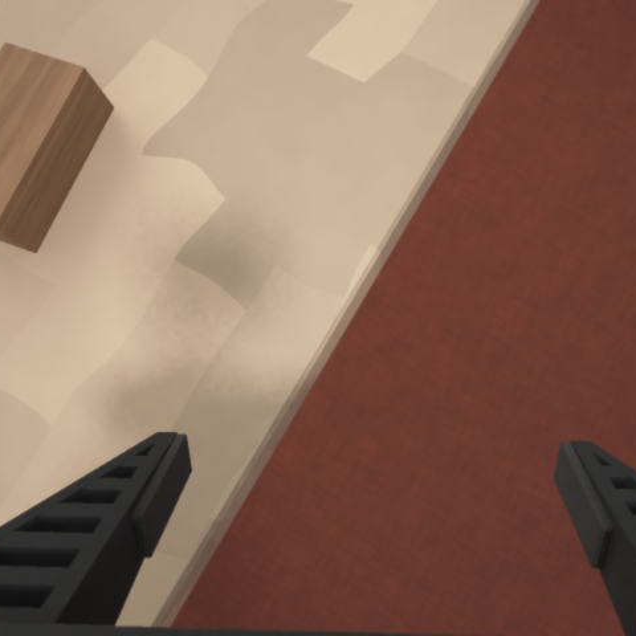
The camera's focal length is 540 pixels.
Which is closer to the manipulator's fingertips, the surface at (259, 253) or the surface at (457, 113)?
surface at (259, 253)
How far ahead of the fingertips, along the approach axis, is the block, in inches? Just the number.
5.9
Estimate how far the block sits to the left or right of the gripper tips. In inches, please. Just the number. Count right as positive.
-5.9
